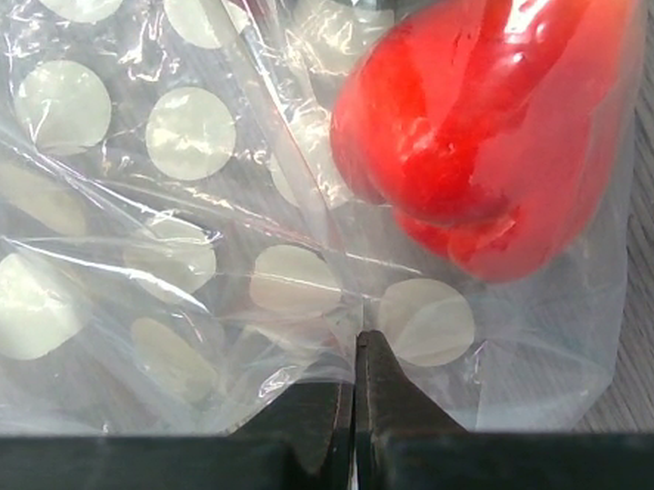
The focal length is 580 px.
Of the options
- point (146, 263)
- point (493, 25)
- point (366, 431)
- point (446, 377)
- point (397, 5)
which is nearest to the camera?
point (366, 431)

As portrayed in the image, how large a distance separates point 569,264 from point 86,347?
16.3 centimetres

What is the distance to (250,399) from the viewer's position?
196 mm

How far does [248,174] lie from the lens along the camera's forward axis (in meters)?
0.182

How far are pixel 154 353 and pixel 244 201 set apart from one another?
0.208ft

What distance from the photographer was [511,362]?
0.555ft

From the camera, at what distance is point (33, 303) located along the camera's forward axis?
0.683 feet

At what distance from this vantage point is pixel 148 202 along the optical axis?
0.191 m

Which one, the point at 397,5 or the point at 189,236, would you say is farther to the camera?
the point at 189,236

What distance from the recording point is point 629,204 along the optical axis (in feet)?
0.508

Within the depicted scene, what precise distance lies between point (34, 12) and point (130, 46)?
0.034 metres

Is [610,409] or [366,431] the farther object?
[610,409]

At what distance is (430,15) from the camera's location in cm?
11.6

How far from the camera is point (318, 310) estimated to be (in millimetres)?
182

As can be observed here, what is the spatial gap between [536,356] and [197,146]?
122mm

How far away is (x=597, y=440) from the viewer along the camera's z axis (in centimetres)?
3.3

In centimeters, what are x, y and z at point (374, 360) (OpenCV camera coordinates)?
(1.0, 2.4, 11.6)

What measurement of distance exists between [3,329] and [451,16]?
18.8 centimetres

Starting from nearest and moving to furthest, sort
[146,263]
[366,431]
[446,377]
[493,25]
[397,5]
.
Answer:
[366,431] → [493,25] → [397,5] → [446,377] → [146,263]

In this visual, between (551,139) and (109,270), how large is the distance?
5.84 inches

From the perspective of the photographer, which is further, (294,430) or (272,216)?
(272,216)

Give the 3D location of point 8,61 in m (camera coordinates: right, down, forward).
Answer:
(-0.103, -0.059, 0.195)

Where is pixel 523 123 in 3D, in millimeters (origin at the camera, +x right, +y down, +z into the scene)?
(37, -23, 109)
